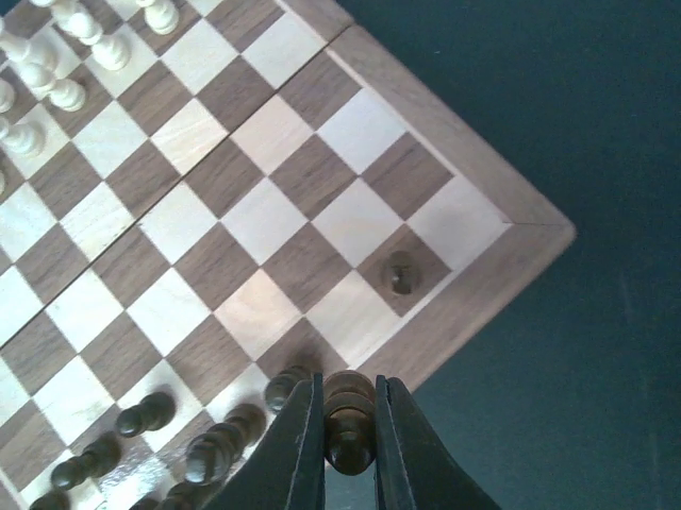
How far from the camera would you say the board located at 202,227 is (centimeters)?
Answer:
19.5 centimeters.
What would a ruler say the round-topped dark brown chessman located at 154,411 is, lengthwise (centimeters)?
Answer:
2.7 centimeters.
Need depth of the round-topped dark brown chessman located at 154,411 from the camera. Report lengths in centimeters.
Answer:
17.5 centimeters.
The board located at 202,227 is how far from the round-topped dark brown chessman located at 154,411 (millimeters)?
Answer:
83 millimeters.
